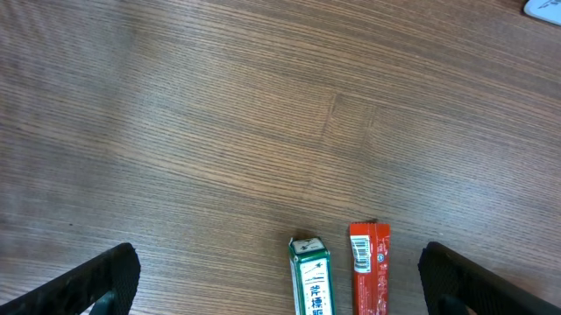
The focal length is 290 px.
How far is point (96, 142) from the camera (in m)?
0.222
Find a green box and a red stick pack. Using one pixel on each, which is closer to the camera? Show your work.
Green box: at (310, 256), depth ≈ 22.2 cm
Red stick pack: at (369, 233), depth ≈ 24.7 cm
Comparison: 22.2 < 24.7
Closer to the camera: green box
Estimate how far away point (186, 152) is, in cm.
23.0
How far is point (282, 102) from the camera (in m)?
0.234
